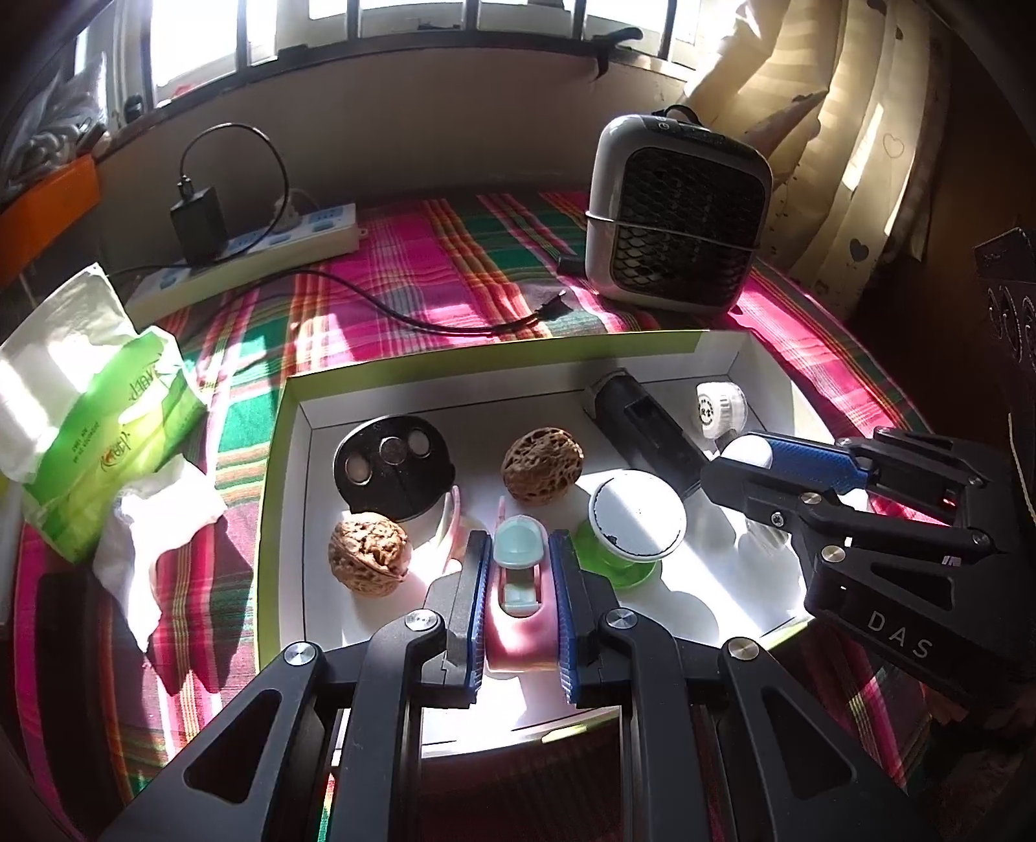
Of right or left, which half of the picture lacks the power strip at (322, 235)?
right
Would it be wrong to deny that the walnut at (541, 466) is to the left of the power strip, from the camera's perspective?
no
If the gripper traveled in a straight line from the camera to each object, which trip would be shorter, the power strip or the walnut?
the walnut
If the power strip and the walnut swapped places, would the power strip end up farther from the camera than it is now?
no
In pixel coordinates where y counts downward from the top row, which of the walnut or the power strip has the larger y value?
the walnut
